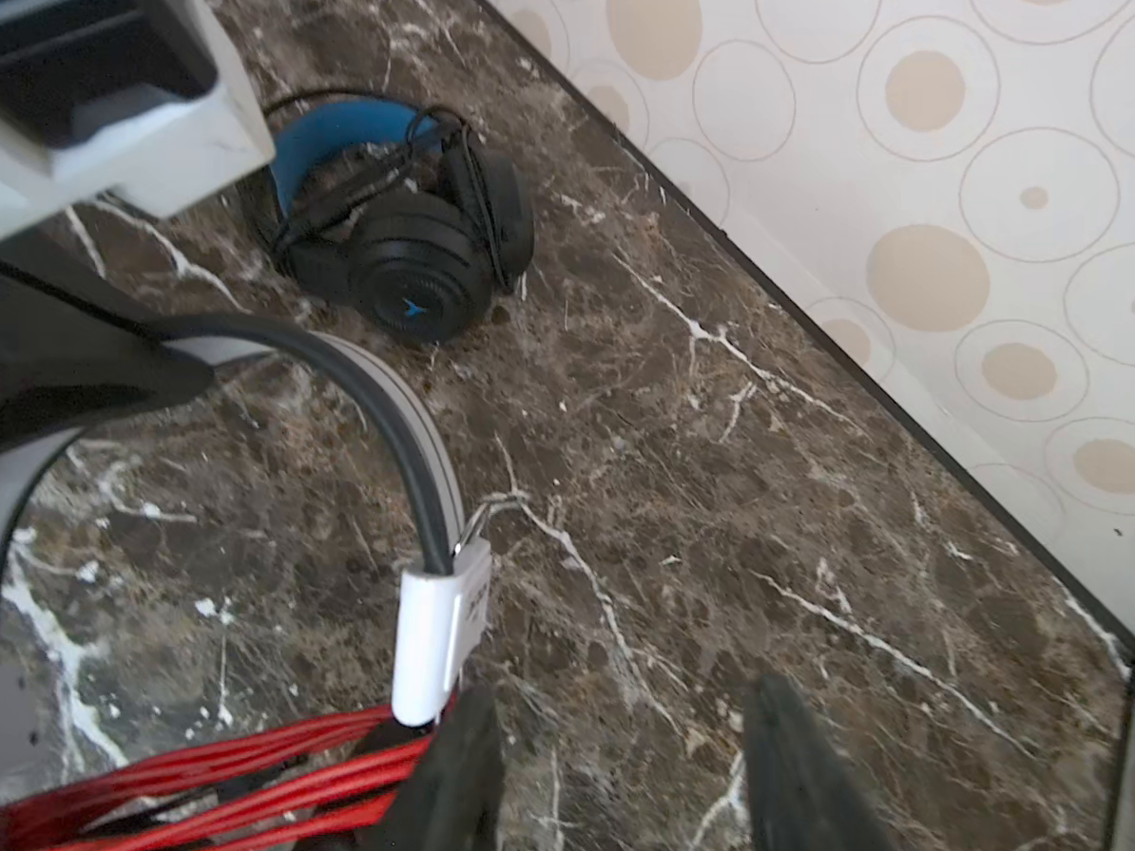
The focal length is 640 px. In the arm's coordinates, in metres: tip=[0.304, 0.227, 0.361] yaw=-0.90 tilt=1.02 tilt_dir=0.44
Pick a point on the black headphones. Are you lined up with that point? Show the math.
Black headphones: at (414, 261)
Where the gripper would land if it went straight down: (417, 729)
Offset right in the image: about -0.044 m
Offset up in the image: about 0.242 m
Image right, in the arm's axes = (cos(yaw), sin(yaw)) = (cos(-0.90), sin(-0.90)) = (0.622, -0.783)
Image up, in the arm's axes = (-sin(yaw), cos(yaw)) = (0.783, 0.622)
Move = offset right * image right + offset up * image up = -0.044 * (0.622, -0.783) + 0.242 * (0.783, 0.622) = (0.162, 0.185) m
New position = tip + move = (0.304, 0.227) + (0.162, 0.185) = (0.466, 0.412) m
Distance to move = sqrt(0.162^2 + 0.185^2) = 0.246 m
Lined up (within 0.02 m)? 0.246 >= 0.02, so no
